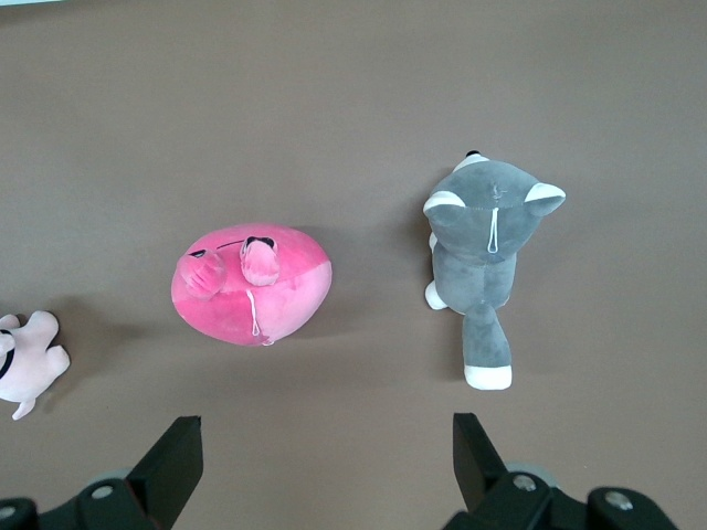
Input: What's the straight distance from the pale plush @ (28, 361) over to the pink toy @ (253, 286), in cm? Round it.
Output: That's roughly 36 centimetres.
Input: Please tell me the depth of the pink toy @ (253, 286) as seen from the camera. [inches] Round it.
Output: Maybe 17 inches.
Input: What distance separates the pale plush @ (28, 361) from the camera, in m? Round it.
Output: The pale plush @ (28, 361) sits about 0.56 metres away.
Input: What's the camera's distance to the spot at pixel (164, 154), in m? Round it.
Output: 0.60 metres, roughly.
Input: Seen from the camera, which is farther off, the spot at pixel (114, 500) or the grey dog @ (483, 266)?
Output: The grey dog @ (483, 266) is more distant.
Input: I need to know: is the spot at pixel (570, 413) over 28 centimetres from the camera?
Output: yes
